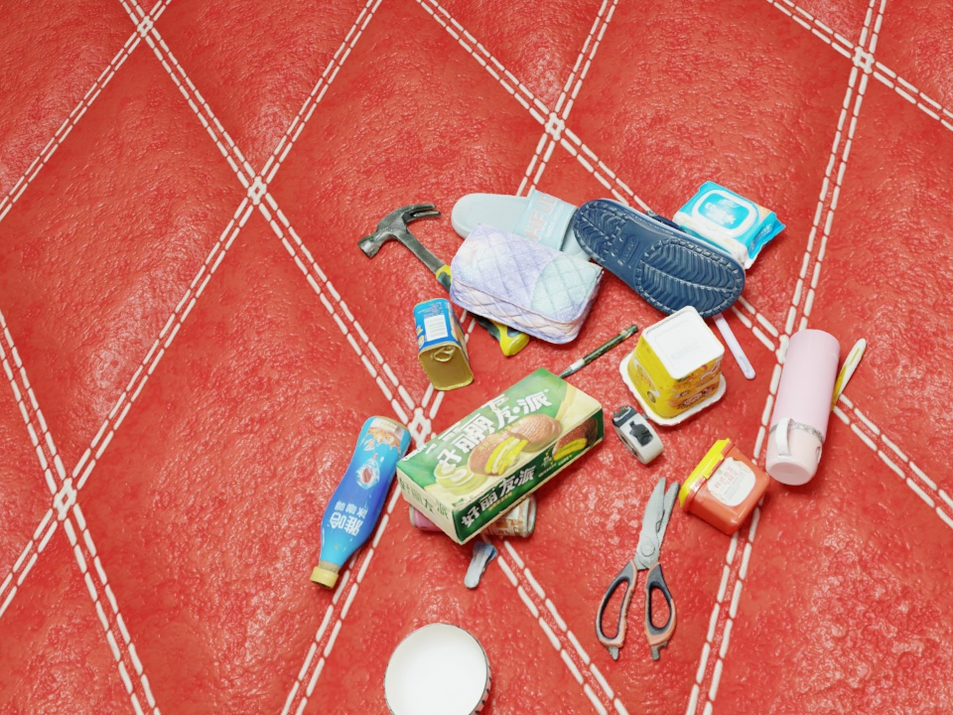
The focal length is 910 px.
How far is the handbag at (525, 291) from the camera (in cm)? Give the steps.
Opposite edges: (453, 259), (589, 310)
Actual size across the view ≈ 19.9 cm
Size in the image = sqrt((589 - 453)^2 + (310 - 259)^2) = 145 px
Depth = focal length * actual size / size in the image = 910 * 19.9 / 145 = 124.9 cm
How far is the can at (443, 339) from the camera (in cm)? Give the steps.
Opposite edges: (431, 299), (450, 390)
Actual size across the view ≈ 12.5 cm
Size in the image = sqrt((450 - 431)^2 + (390 - 299)^2) = 93 px
Depth = focal length * actual size / size in the image = 910 * 12.5 / 93 = 122.3 cm
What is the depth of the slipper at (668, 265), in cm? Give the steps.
Opposite edges: (571, 219), (736, 300)
Actual size across the view ≈ 25.0 cm
Size in the image = sqrt((736 - 571)^2 + (300 - 219)^2) = 184 px
Depth = focal length * actual size / size in the image = 910 * 25.0 / 184 = 123.6 cm
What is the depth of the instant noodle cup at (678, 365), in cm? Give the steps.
Opposite edges: (631, 392), (720, 341)
Actual size across the view ≈ 12.7 cm
Size in the image = sqrt((720 - 631)^2 + (392 - 341)^2) = 103 px
Depth = focal length * actual size / size in the image = 910 * 12.7 / 103 = 112.2 cm
